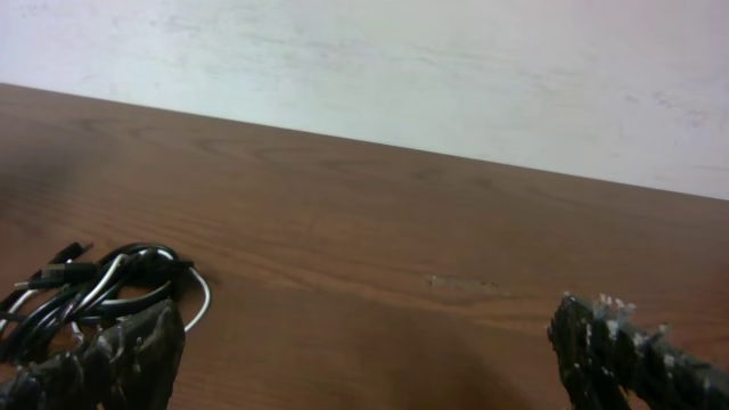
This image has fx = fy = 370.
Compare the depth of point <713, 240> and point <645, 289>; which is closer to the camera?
point <645, 289>
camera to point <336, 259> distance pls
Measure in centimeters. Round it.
~36 centimetres
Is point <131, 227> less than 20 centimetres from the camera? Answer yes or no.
no
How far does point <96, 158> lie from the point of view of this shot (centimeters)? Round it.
~48 centimetres
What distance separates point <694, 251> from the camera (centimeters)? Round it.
~44 centimetres
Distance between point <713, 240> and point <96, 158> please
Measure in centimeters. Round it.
~80 centimetres
